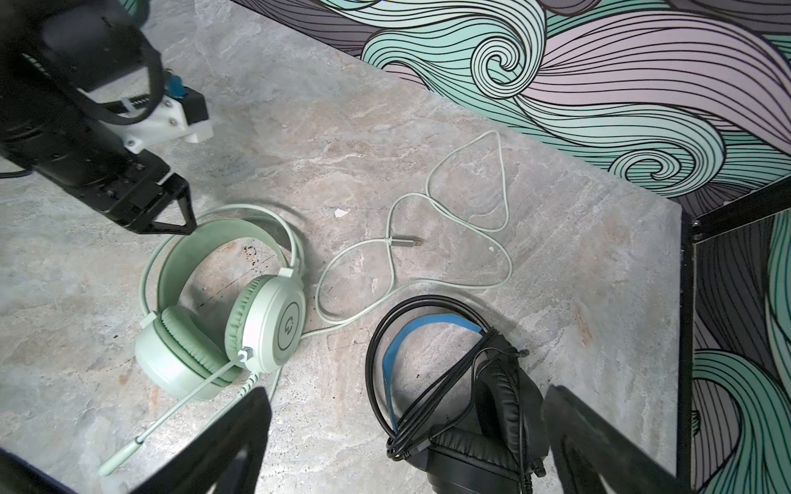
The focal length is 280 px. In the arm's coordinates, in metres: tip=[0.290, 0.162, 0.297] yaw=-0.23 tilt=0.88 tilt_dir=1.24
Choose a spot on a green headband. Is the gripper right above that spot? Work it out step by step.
Green headband: pixel (215, 232)
Spot straight below the gripper: (377, 380)
Error right in the image ~ -0.228 m
Error up in the image ~ 0.176 m
Image right, in the arm's axes = (cos(yaw), sin(yaw)) = (cos(-0.23), sin(-0.23)) = (0.974, -0.228)
Image up, in the arm's axes = (-sin(yaw), cos(yaw)) = (0.228, 0.974)
Move = error right * image right + error up * image up = -0.228 * (0.974, -0.228) + 0.176 * (0.228, 0.974) = (-0.182, 0.223) m
Target = tip + move = (0.290, 0.162) + (-0.182, 0.223) = (0.108, 0.385) m
Distance to move = sqrt((-0.182)**2 + 0.223**2) = 0.288 m
Lined up (within 0.02 m)? 0.288 >= 0.02, so no
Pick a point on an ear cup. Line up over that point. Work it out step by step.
Ear cup: pixel (235, 326)
Spot straight below the gripper: (377, 380)
Error right in the image ~ -0.149 m
Error up in the image ~ 0.049 m
Image right, in the arm's axes = (cos(yaw), sin(yaw)) = (cos(-0.23), sin(-0.23)) = (0.974, -0.228)
Image up, in the arm's axes = (-sin(yaw), cos(yaw)) = (0.228, 0.974)
Move = error right * image right + error up * image up = -0.149 * (0.974, -0.228) + 0.049 * (0.228, 0.974) = (-0.134, 0.082) m
Target = tip + move = (0.290, 0.162) + (-0.134, 0.082) = (0.156, 0.244) m
Distance to move = sqrt((-0.134)**2 + 0.082**2) = 0.157 m
Lined up already (within 0.02 m)? 0.157 >= 0.02, so no
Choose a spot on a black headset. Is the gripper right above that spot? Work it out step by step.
Black headset: pixel (468, 462)
Spot straight below the gripper: (377, 380)
Error right in the image ~ 0.083 m
Error up in the image ~ -0.064 m
Image right, in the arm's axes = (cos(yaw), sin(yaw)) = (cos(-0.23), sin(-0.23)) = (0.974, -0.228)
Image up, in the arm's axes = (-sin(yaw), cos(yaw)) = (0.228, 0.974)
Move = error right * image right + error up * image up = 0.083 * (0.974, -0.228) + (-0.064) * (0.228, 0.974) = (0.066, -0.081) m
Target = tip + move = (0.290, 0.162) + (0.066, -0.081) = (0.356, 0.081) m
Distance to move = sqrt(0.066**2 + (-0.081)**2) = 0.104 m
Lined up (within 0.02 m)? 0.104 >= 0.02, so no
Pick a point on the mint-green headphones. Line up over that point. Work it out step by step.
Mint-green headphones: pixel (179, 355)
Spot straight below the gripper: (377, 380)
Error right in the image ~ -0.197 m
Error up in the image ~ 0.024 m
Image right, in the arm's axes = (cos(yaw), sin(yaw)) = (cos(-0.23), sin(-0.23)) = (0.974, -0.228)
Image up, in the arm's axes = (-sin(yaw), cos(yaw)) = (0.228, 0.974)
Move = error right * image right + error up * image up = -0.197 * (0.974, -0.228) + 0.024 * (0.228, 0.974) = (-0.186, 0.068) m
Target = tip + move = (0.290, 0.162) + (-0.186, 0.068) = (0.104, 0.230) m
Distance to move = sqrt((-0.186)**2 + 0.068**2) = 0.198 m
Lined up already (within 0.02 m)? 0.198 >= 0.02, so no
